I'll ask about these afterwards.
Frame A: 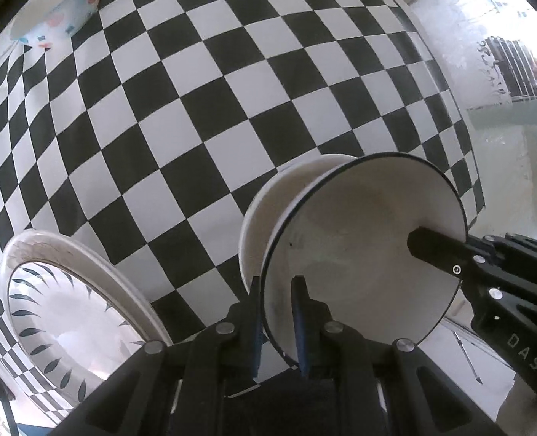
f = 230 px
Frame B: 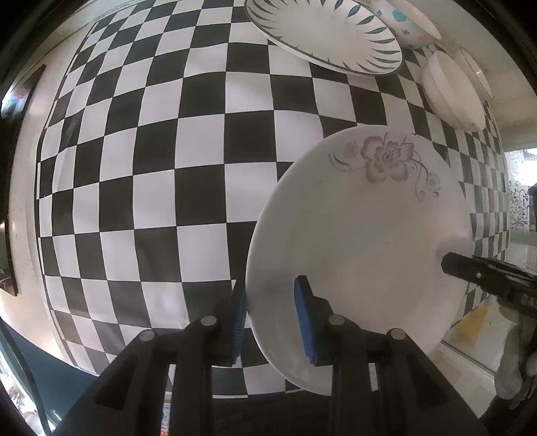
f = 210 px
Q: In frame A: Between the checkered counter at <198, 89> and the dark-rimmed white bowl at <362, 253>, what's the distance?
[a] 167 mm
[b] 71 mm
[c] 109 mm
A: [a]
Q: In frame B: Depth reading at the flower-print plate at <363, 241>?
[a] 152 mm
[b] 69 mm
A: [a]
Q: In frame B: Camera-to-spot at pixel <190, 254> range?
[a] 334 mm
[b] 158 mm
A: [b]
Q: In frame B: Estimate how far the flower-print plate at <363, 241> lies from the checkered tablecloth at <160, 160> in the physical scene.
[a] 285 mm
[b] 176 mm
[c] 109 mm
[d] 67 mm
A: [b]
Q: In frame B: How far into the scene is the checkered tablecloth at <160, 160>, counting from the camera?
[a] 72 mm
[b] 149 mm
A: [b]
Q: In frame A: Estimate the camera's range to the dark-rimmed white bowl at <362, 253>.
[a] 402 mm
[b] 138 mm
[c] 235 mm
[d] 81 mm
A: [b]
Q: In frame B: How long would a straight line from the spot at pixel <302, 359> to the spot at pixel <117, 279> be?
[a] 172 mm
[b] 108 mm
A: [a]
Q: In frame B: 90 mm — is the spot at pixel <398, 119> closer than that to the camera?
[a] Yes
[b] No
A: [b]
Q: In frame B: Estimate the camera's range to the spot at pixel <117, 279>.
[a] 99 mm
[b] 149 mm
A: [b]
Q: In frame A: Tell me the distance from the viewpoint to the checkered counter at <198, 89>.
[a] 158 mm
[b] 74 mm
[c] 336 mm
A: [a]
